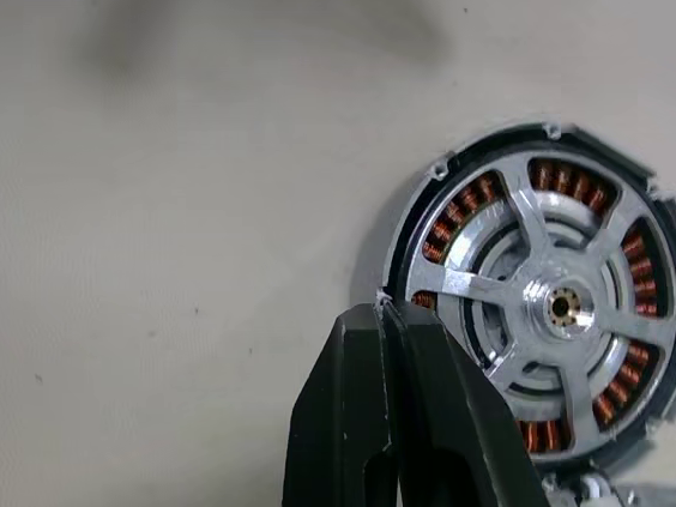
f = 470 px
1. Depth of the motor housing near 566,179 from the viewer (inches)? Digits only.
5.5
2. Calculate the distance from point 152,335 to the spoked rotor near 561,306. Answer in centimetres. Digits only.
11.2
